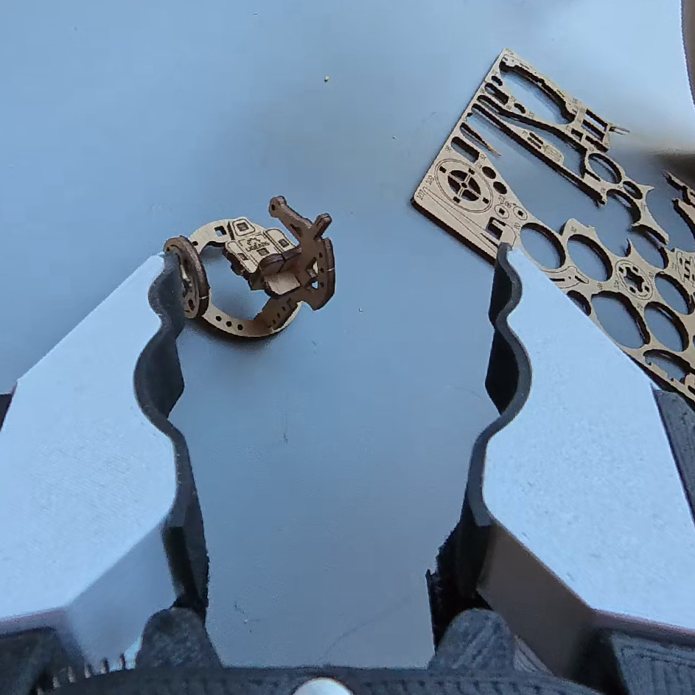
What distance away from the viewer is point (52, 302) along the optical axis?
0.16 meters

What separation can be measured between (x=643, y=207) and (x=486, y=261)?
4.98 inches

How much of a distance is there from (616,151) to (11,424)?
0.35 meters

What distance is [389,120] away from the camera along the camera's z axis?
10.32 inches

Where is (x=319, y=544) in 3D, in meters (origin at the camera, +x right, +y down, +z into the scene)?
(-0.008, 0.051, 0.163)

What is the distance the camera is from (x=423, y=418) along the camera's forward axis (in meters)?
0.20

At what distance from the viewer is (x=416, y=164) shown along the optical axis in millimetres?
255

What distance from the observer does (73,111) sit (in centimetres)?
18.9

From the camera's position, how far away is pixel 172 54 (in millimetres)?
221

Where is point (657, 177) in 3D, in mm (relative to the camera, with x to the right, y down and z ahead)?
(185, -104, 349)

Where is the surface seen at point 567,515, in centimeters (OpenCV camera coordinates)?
(2.6, 2.0, 7.3)

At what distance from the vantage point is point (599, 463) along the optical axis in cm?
8.0

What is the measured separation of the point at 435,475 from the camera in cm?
18.8

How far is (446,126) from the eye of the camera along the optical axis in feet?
0.92
